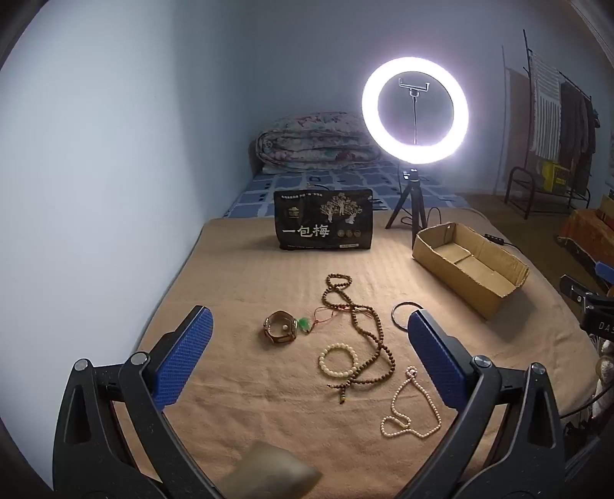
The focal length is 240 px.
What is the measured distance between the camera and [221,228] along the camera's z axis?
698 millimetres

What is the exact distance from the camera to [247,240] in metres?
0.641

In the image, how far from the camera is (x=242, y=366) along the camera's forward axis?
31.9cm

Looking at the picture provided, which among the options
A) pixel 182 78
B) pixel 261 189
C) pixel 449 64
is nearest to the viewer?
pixel 182 78

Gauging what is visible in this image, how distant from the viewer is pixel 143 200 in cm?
41.0

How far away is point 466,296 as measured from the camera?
0.378 metres

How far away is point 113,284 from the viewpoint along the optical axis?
0.310 metres

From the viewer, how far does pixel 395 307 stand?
0.402 meters

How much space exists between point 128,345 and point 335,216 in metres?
0.533

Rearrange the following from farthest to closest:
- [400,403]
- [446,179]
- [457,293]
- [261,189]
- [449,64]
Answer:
[446,179] > [449,64] > [261,189] > [457,293] > [400,403]

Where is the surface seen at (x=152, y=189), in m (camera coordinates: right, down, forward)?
(-0.351, -0.119, 0.439)

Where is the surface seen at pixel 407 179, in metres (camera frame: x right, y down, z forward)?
(0.246, -0.155, 0.537)

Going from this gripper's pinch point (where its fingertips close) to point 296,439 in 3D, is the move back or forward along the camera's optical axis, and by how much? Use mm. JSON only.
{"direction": "forward", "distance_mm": 90}

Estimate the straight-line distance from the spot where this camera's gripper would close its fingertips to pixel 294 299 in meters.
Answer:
0.324

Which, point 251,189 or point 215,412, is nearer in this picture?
point 215,412

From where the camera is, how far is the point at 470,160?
1663mm

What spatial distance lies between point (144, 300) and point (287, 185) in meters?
0.827

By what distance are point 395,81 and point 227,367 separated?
64.8cm

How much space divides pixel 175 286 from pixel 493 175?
2.540 m

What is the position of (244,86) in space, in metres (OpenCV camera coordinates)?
(-0.347, -0.849, 1.057)

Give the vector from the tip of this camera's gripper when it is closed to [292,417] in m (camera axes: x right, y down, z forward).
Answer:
(-0.021, 0.196, 0.119)

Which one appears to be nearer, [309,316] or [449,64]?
[309,316]

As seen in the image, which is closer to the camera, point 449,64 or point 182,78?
point 182,78

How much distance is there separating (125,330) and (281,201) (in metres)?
0.447

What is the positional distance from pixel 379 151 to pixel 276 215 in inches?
37.01

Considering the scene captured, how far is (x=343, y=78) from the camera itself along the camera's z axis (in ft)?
4.444

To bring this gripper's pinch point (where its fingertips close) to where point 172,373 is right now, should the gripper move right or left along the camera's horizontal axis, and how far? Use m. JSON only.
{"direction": "left", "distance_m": 0.050}
